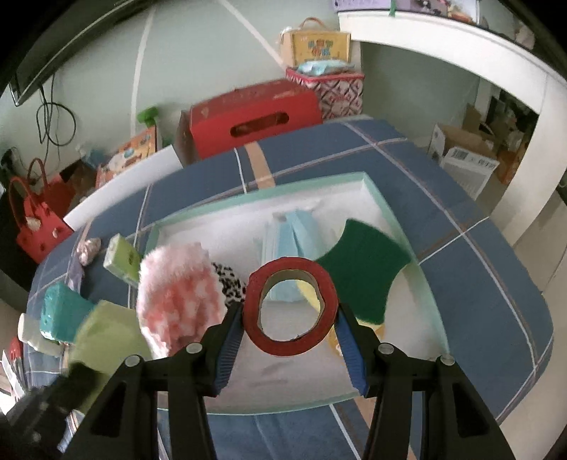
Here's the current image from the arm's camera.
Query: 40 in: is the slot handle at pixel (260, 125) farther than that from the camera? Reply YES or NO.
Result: NO.
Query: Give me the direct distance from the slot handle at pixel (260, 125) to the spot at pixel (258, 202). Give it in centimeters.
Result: 31.9
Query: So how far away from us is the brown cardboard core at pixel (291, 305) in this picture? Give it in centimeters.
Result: 20.6
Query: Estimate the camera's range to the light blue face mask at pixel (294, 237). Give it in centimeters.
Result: 21.0
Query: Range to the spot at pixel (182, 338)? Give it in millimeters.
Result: 158
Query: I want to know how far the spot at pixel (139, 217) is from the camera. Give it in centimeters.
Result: 32.5
